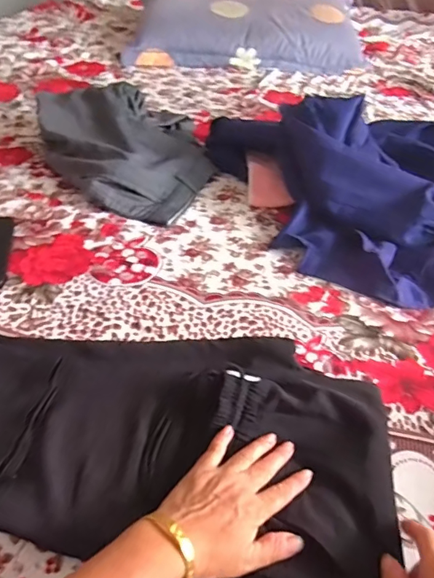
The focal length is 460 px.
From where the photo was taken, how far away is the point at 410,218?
68.1 centimetres

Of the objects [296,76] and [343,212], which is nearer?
[343,212]

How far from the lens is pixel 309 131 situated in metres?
0.72

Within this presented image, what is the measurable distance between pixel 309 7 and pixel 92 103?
2.698ft

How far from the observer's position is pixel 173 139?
832mm

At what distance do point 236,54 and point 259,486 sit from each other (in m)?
1.20

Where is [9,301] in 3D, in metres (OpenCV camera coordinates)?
(-0.270, 0.017, 0.600)

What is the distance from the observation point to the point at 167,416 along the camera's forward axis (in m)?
0.47

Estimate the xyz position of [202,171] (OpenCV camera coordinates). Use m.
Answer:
(-0.025, -0.208, 0.815)

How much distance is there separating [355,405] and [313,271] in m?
0.25

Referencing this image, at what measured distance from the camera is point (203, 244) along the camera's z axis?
72.4cm

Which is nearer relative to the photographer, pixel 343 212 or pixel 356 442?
pixel 356 442

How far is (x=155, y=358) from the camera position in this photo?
53.0cm

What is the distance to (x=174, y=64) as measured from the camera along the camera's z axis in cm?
127.3

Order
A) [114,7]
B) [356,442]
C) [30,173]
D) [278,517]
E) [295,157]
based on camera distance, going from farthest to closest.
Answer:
[114,7], [30,173], [295,157], [356,442], [278,517]

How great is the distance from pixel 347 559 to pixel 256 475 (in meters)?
0.10

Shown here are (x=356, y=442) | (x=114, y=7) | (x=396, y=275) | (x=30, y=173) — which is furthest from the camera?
(x=114, y=7)

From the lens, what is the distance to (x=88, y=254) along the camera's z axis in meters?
0.68

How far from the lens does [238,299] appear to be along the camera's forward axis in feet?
2.07

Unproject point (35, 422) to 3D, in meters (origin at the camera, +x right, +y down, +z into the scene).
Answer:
(-0.182, 0.134, 0.459)

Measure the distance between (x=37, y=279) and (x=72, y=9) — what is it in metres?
1.31

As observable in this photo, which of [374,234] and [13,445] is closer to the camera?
[13,445]

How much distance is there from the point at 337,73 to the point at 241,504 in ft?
4.04
